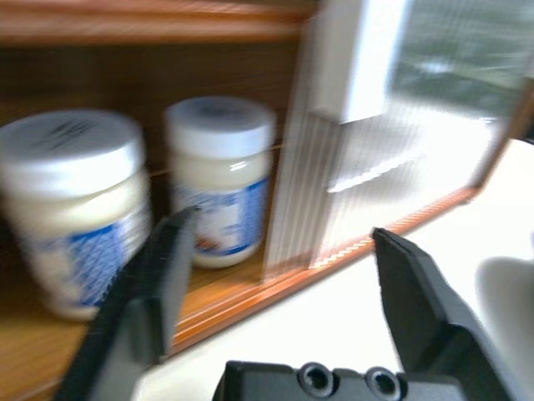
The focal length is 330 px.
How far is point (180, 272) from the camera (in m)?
0.085
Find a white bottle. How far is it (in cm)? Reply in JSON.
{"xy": [219, 135], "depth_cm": 16.6}
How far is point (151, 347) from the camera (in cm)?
7.6
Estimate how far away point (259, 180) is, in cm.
19.6
